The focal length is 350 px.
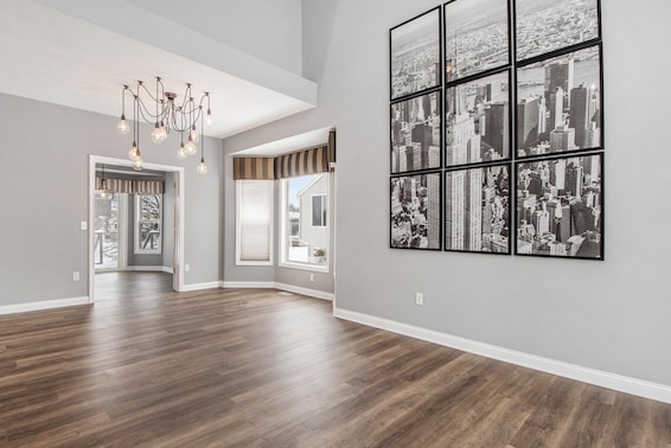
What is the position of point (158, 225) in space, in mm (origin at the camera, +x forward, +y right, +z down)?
(9819, -5067, 49)

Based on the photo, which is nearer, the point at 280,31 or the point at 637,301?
the point at 637,301

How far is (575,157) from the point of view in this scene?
2.84m

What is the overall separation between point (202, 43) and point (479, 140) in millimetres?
3029

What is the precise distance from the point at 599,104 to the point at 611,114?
114 millimetres

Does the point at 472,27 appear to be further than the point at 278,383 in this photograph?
Yes

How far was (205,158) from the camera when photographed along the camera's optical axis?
21.8ft

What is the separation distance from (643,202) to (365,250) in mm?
2678

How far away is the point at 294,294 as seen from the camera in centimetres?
617

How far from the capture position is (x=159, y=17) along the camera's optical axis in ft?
10.7

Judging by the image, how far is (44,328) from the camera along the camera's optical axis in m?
4.03

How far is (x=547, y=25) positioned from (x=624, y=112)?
996mm

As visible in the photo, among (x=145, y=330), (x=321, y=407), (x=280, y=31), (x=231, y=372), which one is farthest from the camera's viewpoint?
(x=280, y=31)

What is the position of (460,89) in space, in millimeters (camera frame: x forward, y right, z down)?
(3546, 1275, -1375)

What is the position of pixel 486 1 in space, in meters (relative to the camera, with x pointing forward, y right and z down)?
(3.35, 1.46, -2.15)

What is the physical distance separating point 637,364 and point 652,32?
8.04 ft

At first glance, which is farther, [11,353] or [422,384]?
[11,353]

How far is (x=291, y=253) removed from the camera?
267 inches

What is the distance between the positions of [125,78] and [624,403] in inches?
219

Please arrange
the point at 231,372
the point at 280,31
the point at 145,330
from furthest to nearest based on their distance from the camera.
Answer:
the point at 280,31
the point at 145,330
the point at 231,372

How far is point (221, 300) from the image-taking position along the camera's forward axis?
5641 mm

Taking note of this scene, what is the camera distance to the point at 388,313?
13.7 feet

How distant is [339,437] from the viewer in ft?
6.68
